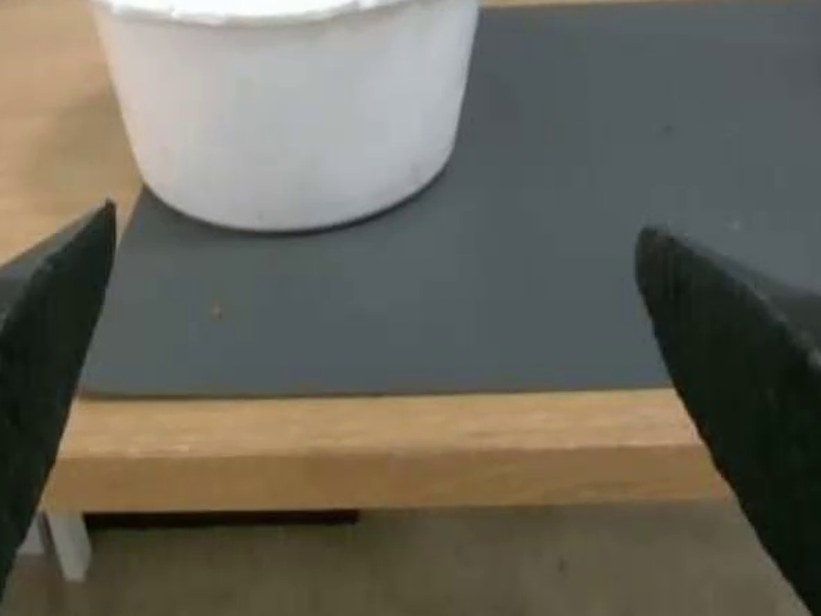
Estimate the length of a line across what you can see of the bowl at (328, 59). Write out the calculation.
Real span: about 18.3 cm
Endpoints: (108, 64), (470, 57)
Span in pixels = sqrt((470 - 108)^2 + (64 - 57)^2) = 362 px
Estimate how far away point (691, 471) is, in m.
0.26
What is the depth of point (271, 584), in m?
1.12
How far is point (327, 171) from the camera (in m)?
0.33
